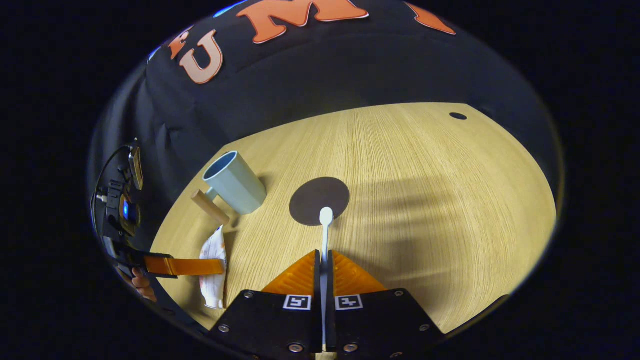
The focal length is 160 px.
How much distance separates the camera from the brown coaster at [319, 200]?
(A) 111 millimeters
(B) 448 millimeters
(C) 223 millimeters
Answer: C
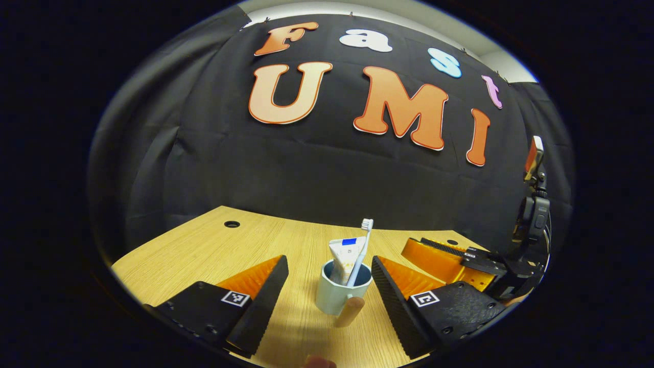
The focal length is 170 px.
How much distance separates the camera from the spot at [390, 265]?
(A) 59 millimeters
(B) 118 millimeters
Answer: B
